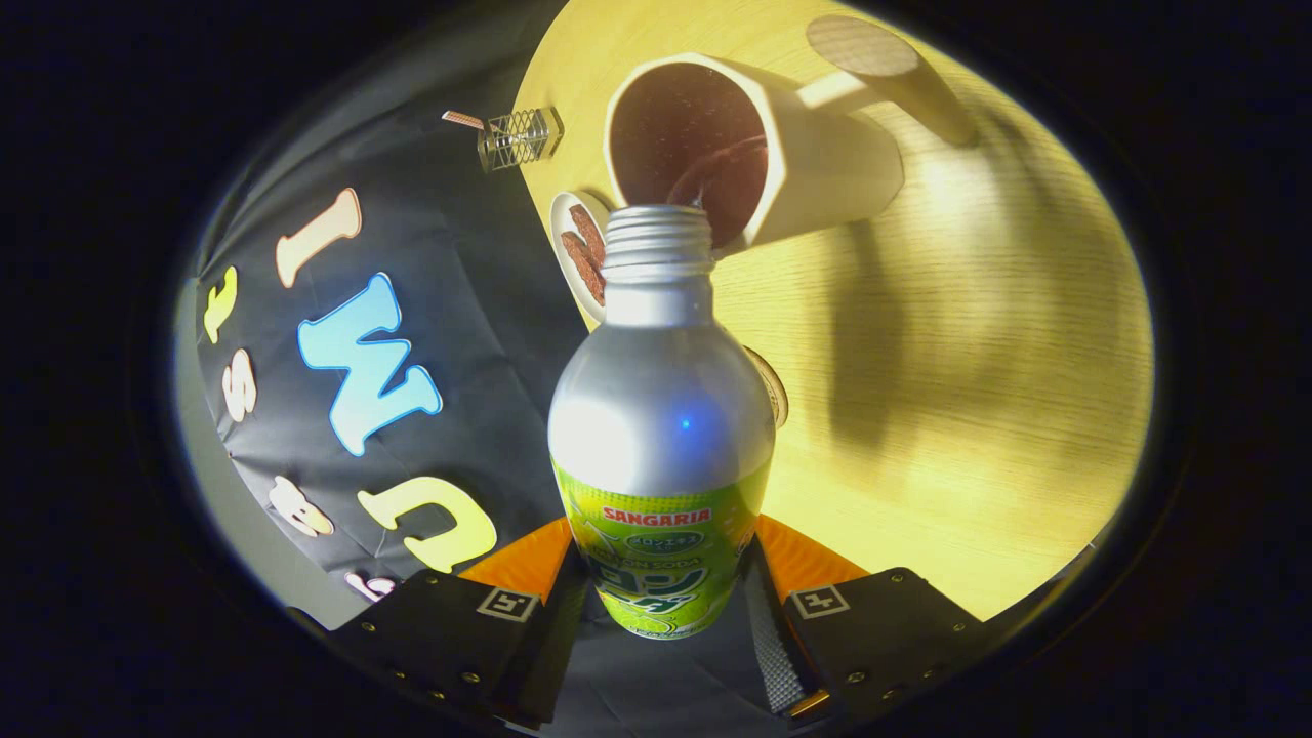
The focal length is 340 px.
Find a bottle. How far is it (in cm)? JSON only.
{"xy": [662, 418], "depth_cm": 7.3}
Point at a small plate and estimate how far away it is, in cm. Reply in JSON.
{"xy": [571, 198], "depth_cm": 36.1}
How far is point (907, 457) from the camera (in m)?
0.19
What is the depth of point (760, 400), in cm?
8.6
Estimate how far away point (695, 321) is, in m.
0.08
